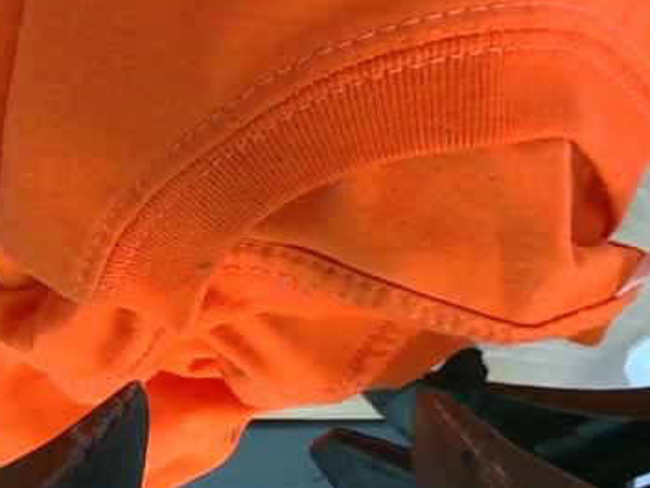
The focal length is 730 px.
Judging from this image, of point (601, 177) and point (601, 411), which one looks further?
point (601, 411)

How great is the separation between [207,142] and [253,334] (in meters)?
0.074

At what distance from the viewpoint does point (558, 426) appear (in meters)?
0.222

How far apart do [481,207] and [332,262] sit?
3.1 cm

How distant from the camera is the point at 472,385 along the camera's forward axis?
22.4cm

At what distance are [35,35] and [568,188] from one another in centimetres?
9.4

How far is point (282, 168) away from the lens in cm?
12.2

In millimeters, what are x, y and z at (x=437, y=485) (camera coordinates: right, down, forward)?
(19, 41, 120)

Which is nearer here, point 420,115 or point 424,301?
point 420,115

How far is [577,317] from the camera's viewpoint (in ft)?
0.497

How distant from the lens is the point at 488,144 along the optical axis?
122 millimetres

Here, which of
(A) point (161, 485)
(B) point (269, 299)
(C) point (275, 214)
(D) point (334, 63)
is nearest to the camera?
(D) point (334, 63)

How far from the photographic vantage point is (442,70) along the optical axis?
4.51 inches

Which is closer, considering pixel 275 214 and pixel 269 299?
pixel 275 214

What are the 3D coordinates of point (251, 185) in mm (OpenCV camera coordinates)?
(-13, -10, 124)

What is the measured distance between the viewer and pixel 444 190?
0.429 ft

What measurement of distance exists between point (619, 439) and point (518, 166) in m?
0.127

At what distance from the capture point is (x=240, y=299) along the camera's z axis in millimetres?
159

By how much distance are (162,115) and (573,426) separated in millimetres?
163

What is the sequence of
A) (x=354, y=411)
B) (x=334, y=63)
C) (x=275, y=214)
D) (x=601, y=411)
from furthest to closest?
(x=354, y=411) → (x=601, y=411) → (x=275, y=214) → (x=334, y=63)

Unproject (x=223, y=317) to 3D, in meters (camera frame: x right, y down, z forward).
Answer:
(-0.023, 0.017, 0.163)

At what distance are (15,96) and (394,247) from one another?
7.2 cm

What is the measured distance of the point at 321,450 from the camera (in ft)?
0.684
